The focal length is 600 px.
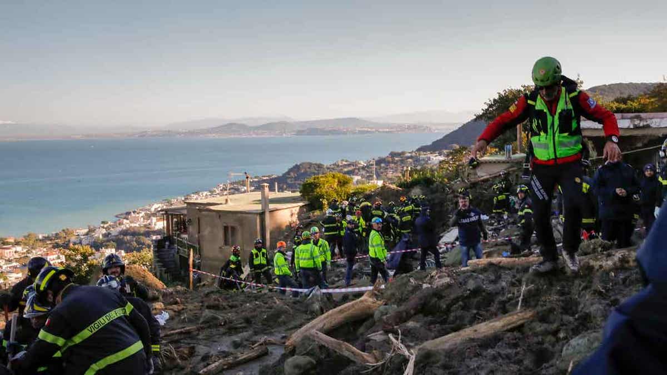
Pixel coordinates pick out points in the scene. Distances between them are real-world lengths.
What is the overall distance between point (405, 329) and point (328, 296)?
506 centimetres

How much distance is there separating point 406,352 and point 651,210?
6.07 metres

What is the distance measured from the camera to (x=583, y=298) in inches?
245

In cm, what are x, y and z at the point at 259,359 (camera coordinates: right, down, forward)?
(-112, 261, 915)

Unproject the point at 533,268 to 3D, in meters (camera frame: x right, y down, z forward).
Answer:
(2.33, 0.94, 7.01)

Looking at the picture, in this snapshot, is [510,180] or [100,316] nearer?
[100,316]

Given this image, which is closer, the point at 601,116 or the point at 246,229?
the point at 601,116

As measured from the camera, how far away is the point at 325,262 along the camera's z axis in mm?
16828

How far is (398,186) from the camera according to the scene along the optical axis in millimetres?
37781

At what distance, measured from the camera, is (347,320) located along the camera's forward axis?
8.84m

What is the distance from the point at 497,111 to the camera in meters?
45.5

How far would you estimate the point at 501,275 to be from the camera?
7.98 meters

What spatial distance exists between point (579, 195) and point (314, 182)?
113 feet

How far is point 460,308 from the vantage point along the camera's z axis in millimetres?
7473

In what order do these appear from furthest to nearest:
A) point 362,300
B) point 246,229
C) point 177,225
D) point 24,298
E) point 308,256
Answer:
point 177,225
point 246,229
point 308,256
point 362,300
point 24,298

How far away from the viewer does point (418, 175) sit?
37969 millimetres

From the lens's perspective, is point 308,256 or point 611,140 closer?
point 611,140

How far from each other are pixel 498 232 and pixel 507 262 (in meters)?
12.5

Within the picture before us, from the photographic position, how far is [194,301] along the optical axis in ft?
45.2

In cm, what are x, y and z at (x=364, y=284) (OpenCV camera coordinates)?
(77, 242, 1502)

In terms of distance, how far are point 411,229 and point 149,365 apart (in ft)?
45.2

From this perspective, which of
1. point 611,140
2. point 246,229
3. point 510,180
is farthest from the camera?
point 246,229

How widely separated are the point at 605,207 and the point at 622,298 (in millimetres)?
4401
